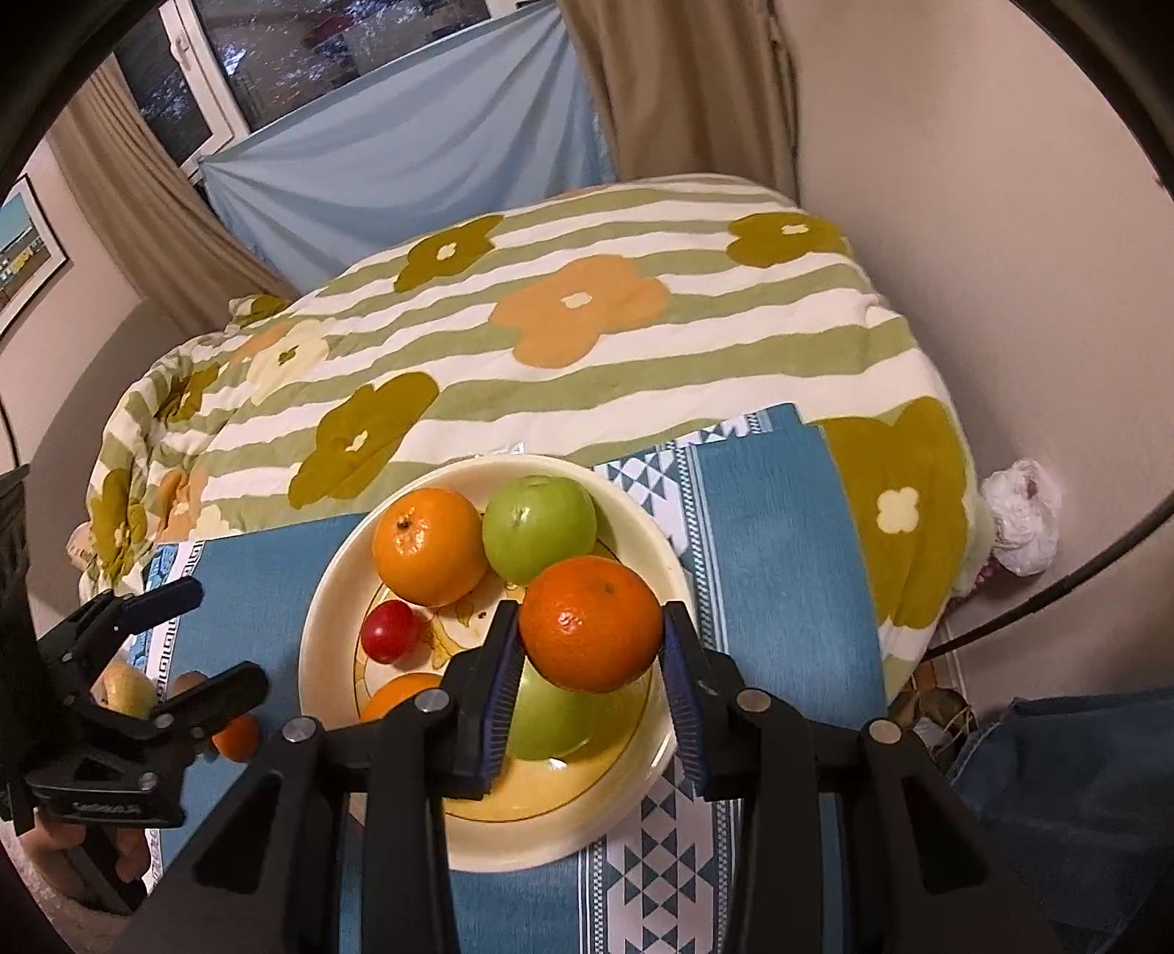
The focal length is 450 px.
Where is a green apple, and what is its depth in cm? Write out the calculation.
Pixel: (540, 518)
Opposite edges: (485, 549), (590, 496)
Apparent size = √((590 - 485)² + (549 - 496)²) = 118 px
Actual size ≈ 5.3 cm
Depth = focal length × actual size / apparent size = 450 × 5.3 / 118 = 20.2 cm
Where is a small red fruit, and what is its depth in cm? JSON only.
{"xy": [389, 634], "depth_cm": 19.5}
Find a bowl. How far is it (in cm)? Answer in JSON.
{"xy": [544, 809], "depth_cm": 15.9}
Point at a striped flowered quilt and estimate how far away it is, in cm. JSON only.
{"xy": [593, 326], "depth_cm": 62.8}
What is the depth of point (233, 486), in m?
0.689
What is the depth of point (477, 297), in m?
0.744
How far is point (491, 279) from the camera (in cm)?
77.1
